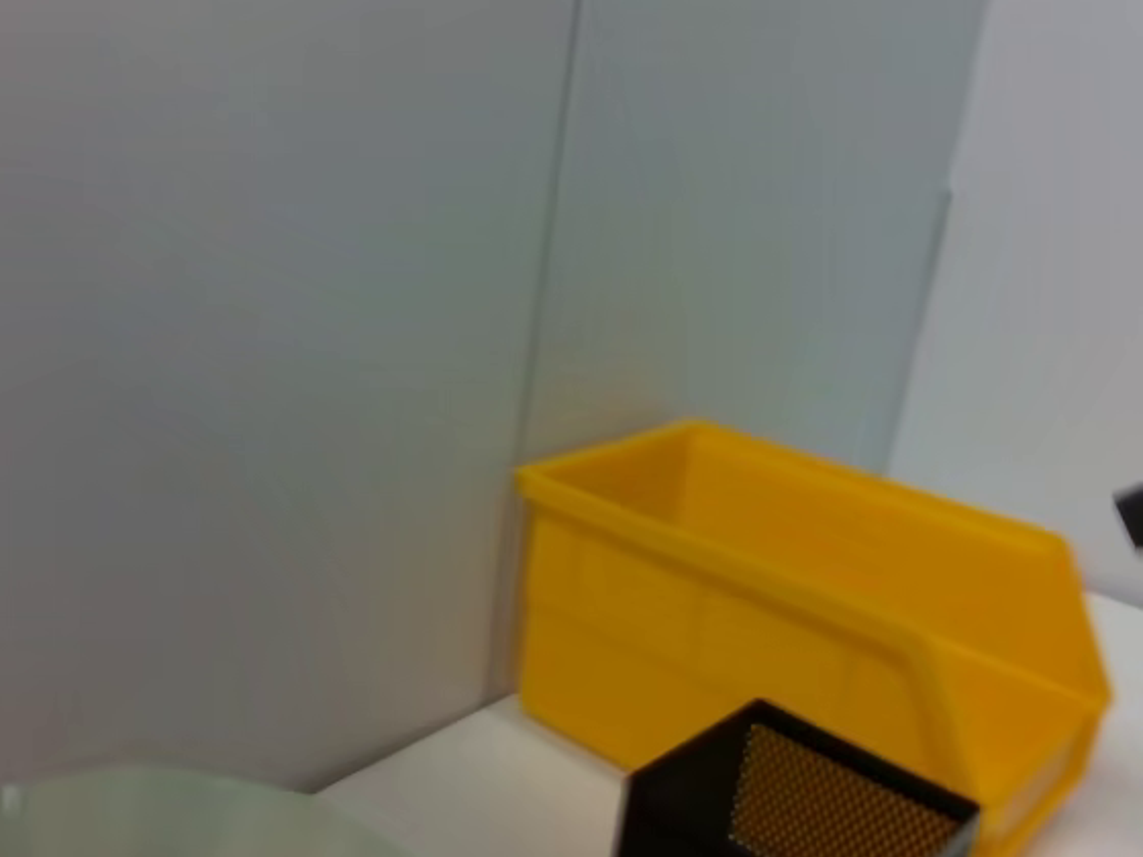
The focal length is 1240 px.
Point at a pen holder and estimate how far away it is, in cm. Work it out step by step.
Pixel: (797, 831)
Endpoints: (623, 811), (978, 811)
Apparent size = 978 - 623 = 355 px
Real size ≈ 9.8 cm
Depth = focal length * real size / apparent size = 1240 * 9.8 / 355 = 34.2 cm
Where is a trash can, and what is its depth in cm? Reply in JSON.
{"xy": [817, 596], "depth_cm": 44.3}
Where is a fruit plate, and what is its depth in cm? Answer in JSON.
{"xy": [145, 841], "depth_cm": 39.5}
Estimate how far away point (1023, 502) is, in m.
0.82
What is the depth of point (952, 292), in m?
0.82
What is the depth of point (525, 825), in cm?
48.9
